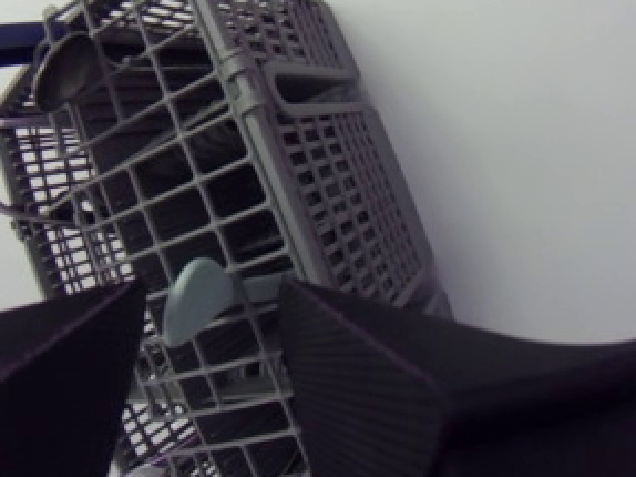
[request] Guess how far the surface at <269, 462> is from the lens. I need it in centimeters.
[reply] 17.4
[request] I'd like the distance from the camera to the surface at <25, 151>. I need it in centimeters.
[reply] 21.5
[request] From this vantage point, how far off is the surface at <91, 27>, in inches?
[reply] 5.9
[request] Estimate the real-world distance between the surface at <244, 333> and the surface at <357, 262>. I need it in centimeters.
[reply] 4.6
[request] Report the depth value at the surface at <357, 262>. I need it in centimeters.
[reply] 17.9
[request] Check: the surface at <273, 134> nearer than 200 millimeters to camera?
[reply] yes
